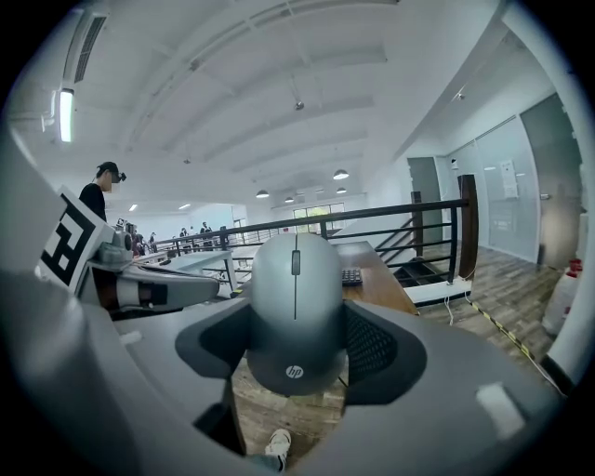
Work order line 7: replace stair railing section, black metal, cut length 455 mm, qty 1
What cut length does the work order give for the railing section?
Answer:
The work order gives a cut length of 455 mm.
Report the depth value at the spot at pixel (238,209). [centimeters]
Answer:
The depth is 646.9 cm.
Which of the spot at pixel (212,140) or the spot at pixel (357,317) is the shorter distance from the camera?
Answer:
The spot at pixel (357,317) is nearer.
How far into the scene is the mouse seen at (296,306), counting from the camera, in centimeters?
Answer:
7.5 cm or so.
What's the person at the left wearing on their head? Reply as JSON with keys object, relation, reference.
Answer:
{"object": "dark cap", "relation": "on", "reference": "person's head"}
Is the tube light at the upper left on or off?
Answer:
The tube light at the upper left is on.
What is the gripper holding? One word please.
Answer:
Mouse
